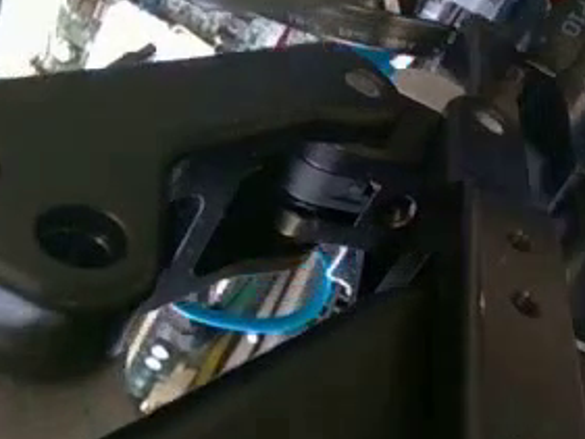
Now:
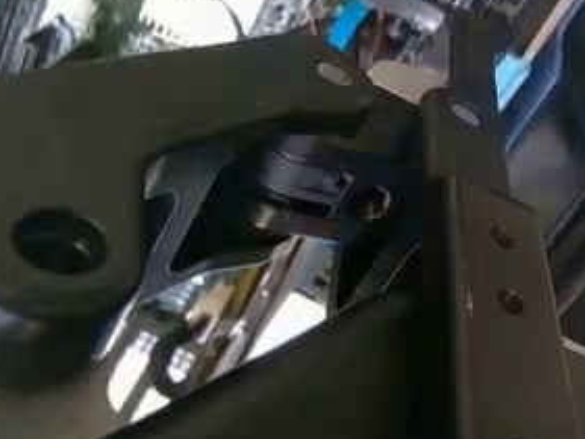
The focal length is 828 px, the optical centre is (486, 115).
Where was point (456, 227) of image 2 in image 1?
on the gripper
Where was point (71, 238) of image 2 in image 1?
on the gripper
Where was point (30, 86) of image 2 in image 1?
on the gripper
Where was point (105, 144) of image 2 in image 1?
on the gripper
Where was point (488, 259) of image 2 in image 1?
on the gripper
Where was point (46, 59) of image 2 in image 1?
out of view
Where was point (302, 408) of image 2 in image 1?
on the gripper
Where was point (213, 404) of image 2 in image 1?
on the gripper
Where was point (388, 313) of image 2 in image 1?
on the gripper
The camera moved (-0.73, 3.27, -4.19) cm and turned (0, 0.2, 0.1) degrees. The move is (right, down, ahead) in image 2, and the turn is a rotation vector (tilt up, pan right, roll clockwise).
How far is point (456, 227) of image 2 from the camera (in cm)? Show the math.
Same point in image 1: it moves with the camera, so can't triangulate
Estimated depth ≈ 9.1 cm
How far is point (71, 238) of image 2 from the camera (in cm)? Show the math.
Same point in image 1: it moves with the camera, so can't triangulate
Estimated depth ≈ 7.2 cm
